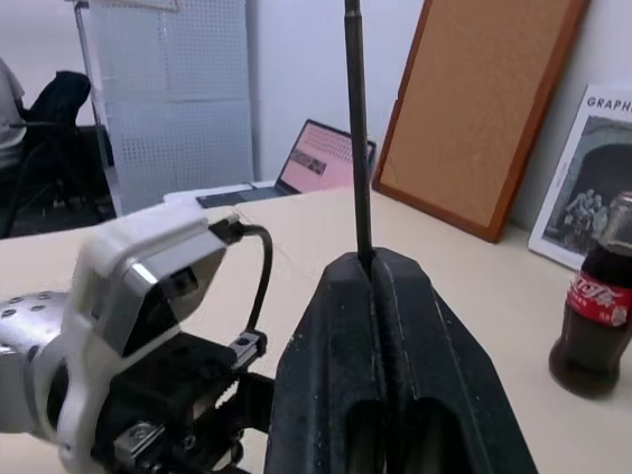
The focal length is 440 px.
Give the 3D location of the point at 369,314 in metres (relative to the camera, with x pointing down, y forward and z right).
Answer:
(0.012, 0.072, 0.009)

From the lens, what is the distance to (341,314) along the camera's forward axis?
71mm

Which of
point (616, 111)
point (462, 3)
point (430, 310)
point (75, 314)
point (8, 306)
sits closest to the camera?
point (430, 310)

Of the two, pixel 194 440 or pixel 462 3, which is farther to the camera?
pixel 462 3

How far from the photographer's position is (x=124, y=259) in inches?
5.56

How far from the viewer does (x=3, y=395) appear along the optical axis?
0.19 m

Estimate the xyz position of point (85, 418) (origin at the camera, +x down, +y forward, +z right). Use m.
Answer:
(0.067, 0.166, -0.086)

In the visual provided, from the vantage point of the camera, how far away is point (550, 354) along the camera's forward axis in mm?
410

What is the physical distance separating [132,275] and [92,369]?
0.144ft

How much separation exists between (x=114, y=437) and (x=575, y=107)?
2.294 ft

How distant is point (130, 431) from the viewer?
0.518 feet

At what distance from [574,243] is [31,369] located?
2.062 ft

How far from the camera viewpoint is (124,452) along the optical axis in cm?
15.0

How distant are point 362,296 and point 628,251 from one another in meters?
0.36

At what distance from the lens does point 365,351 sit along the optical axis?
64 mm

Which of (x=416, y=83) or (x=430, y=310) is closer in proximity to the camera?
(x=430, y=310)

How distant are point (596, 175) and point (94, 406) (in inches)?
24.94

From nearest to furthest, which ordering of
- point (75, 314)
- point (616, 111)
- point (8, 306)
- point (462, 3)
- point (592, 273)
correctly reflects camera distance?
point (75, 314), point (8, 306), point (592, 273), point (616, 111), point (462, 3)

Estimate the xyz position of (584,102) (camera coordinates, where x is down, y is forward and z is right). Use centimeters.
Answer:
(-18.5, 59.4, 36.8)

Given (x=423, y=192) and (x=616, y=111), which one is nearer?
(x=616, y=111)

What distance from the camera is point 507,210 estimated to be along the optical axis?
0.66 metres

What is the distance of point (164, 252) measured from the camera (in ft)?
0.49
